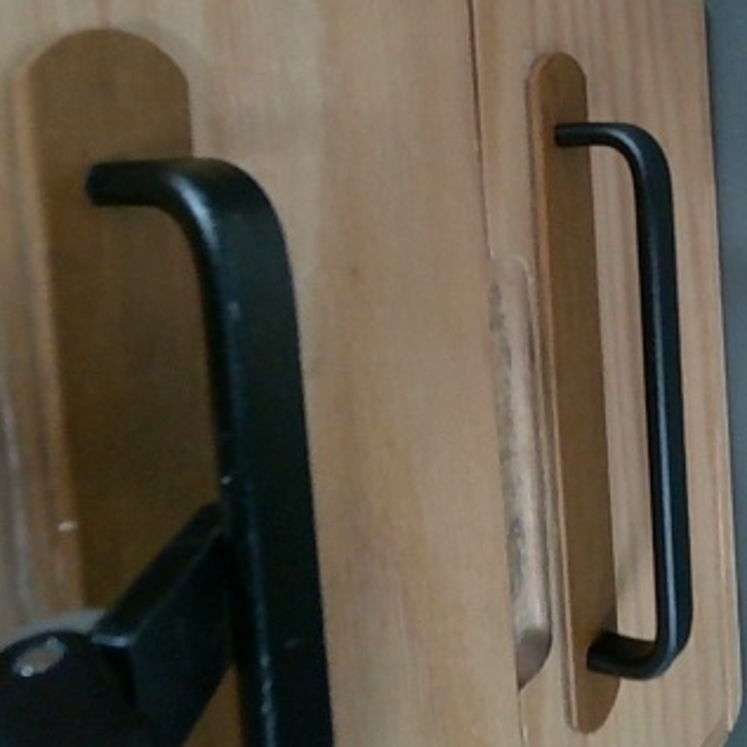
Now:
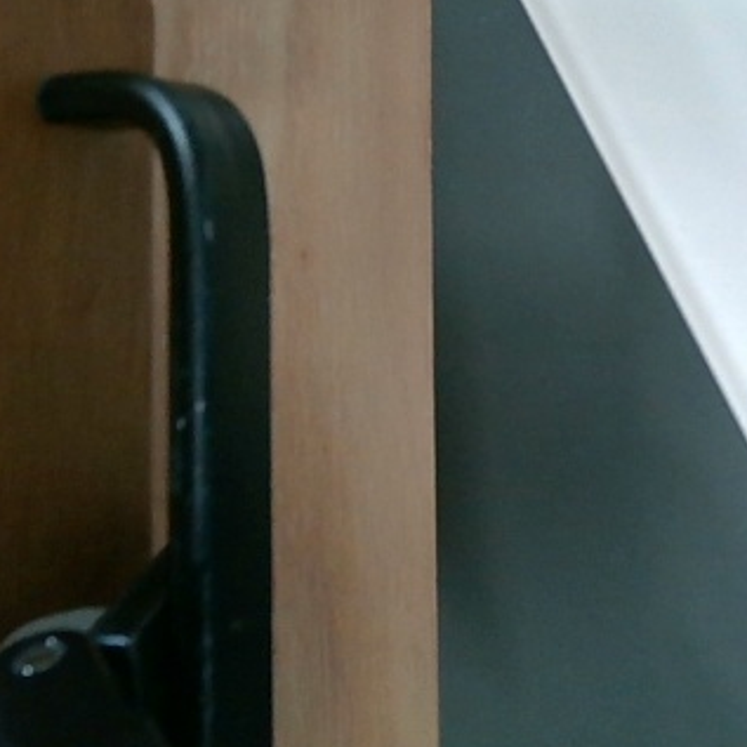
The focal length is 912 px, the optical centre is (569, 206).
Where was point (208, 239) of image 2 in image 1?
moved
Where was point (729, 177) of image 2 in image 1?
out of view
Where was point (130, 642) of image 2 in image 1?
on the gripper
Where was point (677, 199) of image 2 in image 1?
out of view
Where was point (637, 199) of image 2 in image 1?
out of view
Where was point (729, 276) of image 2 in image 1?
out of view
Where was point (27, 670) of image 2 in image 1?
on the gripper
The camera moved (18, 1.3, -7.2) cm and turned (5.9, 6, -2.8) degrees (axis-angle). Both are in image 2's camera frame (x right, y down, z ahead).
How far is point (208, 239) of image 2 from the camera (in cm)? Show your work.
Same point in image 1: it moved, so can't triangulate
Estimated depth ≈ 12.1 cm
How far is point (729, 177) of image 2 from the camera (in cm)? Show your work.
Same point in image 1: out of view, so can't triangulate
Estimated depth ≈ 36.1 cm
